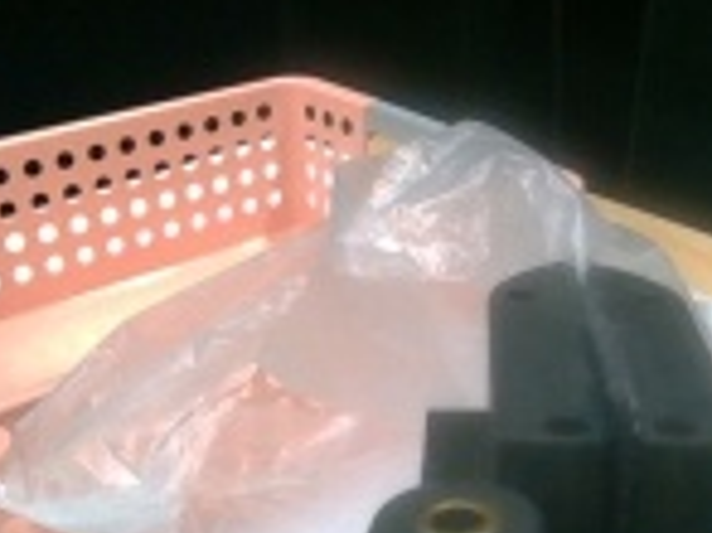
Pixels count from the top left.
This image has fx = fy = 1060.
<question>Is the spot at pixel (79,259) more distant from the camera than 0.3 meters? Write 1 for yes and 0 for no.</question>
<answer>1</answer>
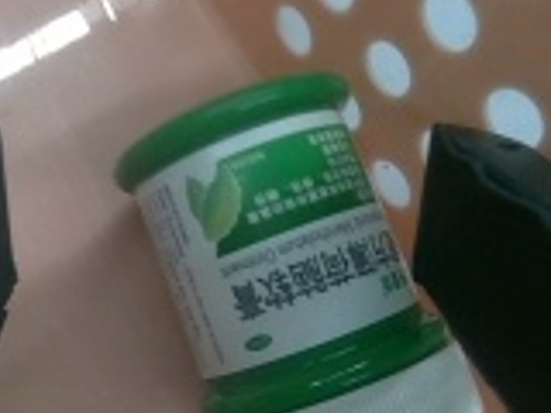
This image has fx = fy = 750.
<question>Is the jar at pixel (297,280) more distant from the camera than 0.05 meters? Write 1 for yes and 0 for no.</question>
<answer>1</answer>
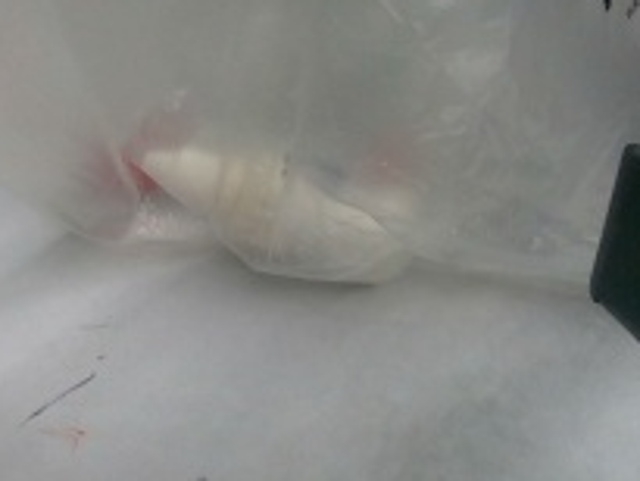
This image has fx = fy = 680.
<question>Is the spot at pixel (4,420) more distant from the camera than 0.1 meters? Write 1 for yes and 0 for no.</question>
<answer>1</answer>
